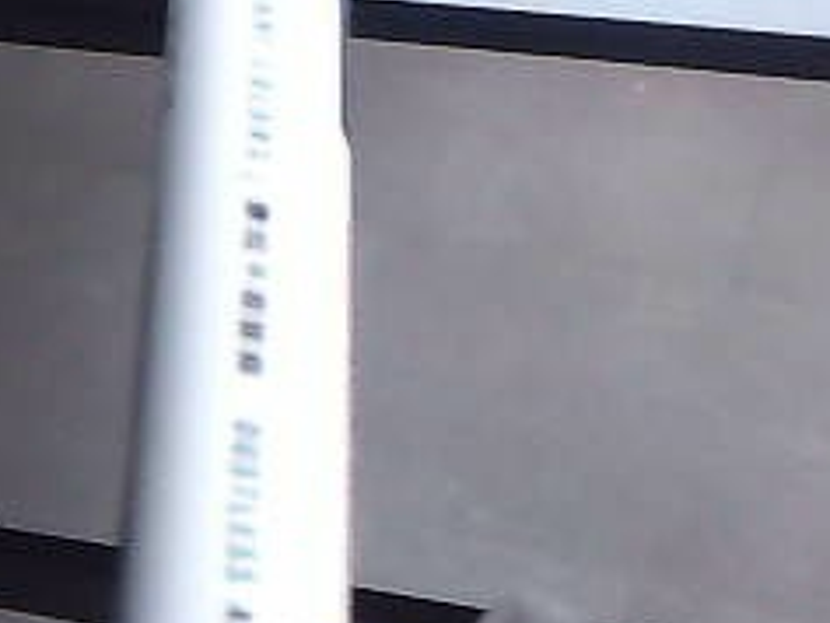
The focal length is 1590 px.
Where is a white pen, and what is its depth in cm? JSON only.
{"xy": [236, 537], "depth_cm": 9.7}
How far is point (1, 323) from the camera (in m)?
1.409
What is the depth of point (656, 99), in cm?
158.8
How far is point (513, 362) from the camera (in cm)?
132.9
